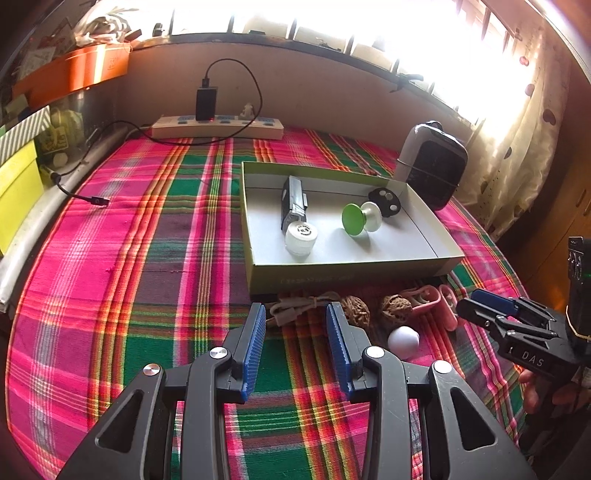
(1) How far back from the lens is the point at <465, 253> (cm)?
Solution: 28 cm
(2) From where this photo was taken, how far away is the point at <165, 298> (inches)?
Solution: 6 in
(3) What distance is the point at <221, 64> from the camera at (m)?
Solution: 0.35 m
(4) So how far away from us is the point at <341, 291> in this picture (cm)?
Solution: 19 cm
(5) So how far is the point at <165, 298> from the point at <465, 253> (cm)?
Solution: 39 cm
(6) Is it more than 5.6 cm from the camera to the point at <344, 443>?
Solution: yep
